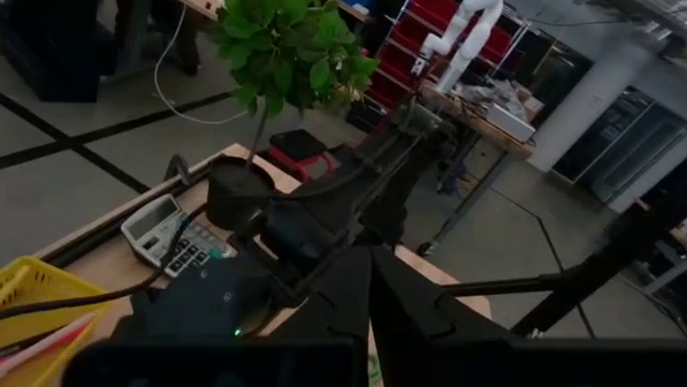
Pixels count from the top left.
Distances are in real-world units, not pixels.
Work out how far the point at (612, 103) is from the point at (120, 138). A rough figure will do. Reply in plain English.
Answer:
Straight-line distance, the point at (612, 103) to the point at (120, 138): 590 centimeters.
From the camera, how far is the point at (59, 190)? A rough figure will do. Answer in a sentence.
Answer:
The point at (59, 190) has a depth from the camera of 163 centimeters.
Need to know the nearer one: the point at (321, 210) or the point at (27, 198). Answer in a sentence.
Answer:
Of the point at (27, 198) and the point at (321, 210), the one nearer the lens is the point at (321, 210).
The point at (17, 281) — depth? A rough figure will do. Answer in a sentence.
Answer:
From the viewpoint of this photo, the point at (17, 281) is 39 centimeters away.
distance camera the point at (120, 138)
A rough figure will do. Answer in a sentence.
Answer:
The distance from the camera to the point at (120, 138) is 211 centimeters.
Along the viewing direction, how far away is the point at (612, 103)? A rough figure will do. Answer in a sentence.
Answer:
In camera coordinates, the point at (612, 103) has a depth of 515 centimeters.
